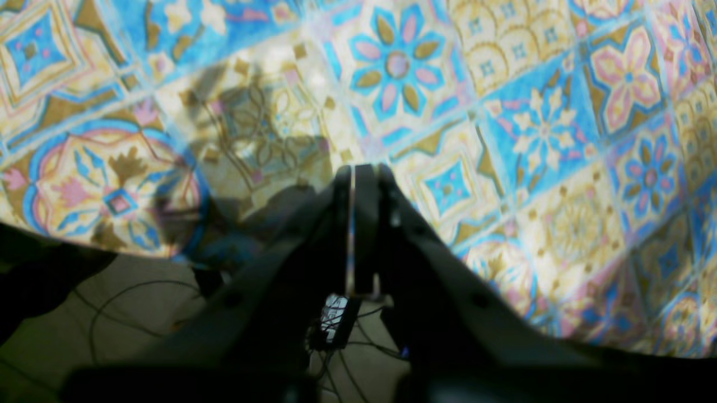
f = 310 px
viewer distance to the spot at [218, 228] - 179 millimeters.
the spot at [630, 252] range from camera - 260 millimeters.
Distance (the spot at [625, 83], the spot at [449, 78]) - 156 millimeters.
